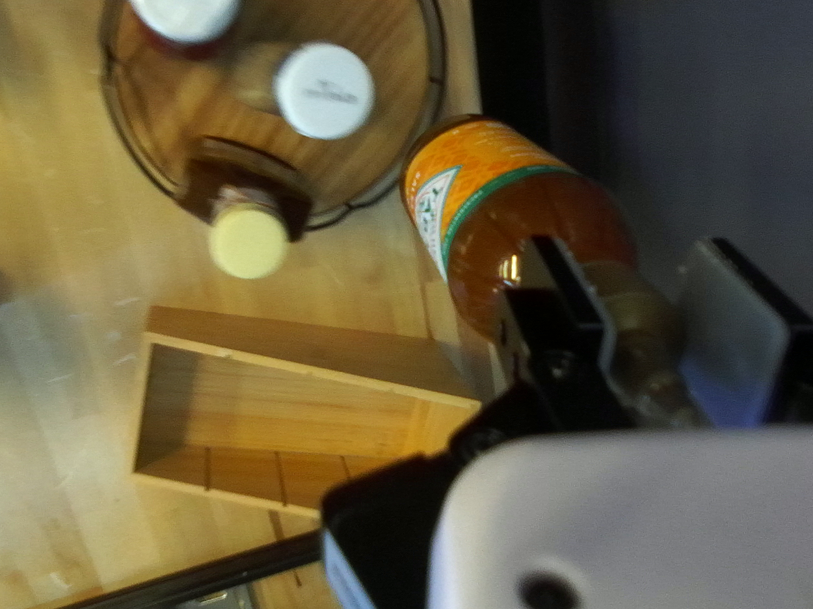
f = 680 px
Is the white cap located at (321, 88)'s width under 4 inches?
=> yes
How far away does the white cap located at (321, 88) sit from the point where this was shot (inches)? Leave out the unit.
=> 11.7
